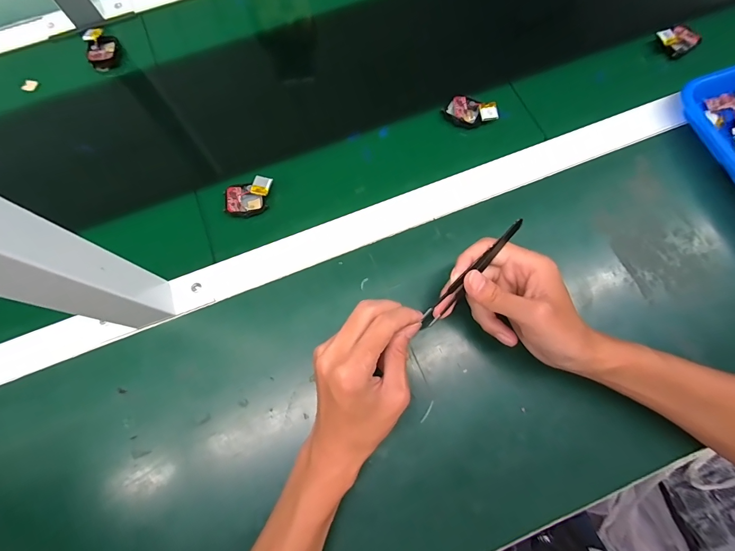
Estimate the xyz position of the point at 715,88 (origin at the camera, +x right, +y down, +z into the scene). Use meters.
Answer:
(0.407, -0.219, 0.411)

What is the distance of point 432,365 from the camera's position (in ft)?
1.123

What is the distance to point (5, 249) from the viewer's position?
193mm

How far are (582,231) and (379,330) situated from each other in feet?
0.863

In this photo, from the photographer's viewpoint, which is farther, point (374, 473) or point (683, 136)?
point (683, 136)

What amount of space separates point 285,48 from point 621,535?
4.451ft

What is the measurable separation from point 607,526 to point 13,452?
2.605ft

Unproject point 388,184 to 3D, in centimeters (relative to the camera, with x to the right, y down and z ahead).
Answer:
(2.4, -10.6, 41.0)

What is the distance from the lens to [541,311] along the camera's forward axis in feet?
0.874

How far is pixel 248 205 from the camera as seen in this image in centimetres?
39.6

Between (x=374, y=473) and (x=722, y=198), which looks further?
(x=722, y=198)

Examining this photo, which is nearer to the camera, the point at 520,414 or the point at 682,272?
the point at 520,414

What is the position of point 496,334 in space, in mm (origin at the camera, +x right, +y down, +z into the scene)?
(113, 51, 307)

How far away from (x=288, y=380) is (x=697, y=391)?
34.3cm

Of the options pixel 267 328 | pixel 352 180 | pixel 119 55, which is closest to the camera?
pixel 267 328

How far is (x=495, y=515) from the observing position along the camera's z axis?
1.011 ft

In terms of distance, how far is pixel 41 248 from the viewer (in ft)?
0.712

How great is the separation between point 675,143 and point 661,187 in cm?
6.4

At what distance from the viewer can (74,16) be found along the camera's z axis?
455 millimetres

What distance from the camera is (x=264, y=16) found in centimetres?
91.7

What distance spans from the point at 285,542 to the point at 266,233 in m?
0.282

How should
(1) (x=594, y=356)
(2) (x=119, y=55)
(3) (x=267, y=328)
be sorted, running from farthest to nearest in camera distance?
(2) (x=119, y=55)
(3) (x=267, y=328)
(1) (x=594, y=356)

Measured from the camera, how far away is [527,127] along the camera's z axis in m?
0.421
